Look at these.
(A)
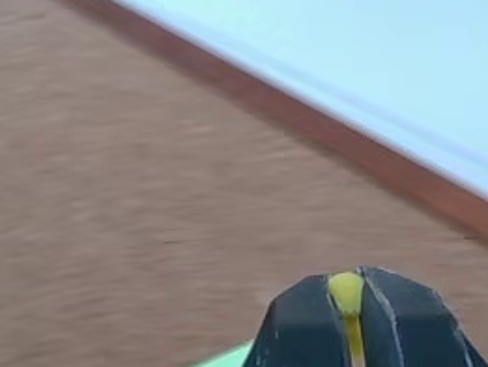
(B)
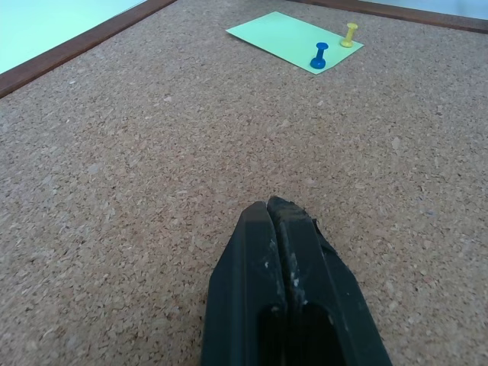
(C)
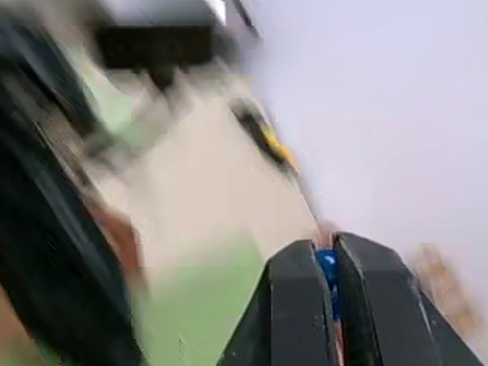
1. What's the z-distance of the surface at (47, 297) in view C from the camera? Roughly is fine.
Approximately 145 mm.
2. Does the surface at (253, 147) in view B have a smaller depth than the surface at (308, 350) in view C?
No.
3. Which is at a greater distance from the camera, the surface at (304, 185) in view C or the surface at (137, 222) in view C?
The surface at (304, 185) in view C.
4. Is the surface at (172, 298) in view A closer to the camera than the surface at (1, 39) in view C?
No.
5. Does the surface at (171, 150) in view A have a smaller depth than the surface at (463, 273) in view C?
Yes.
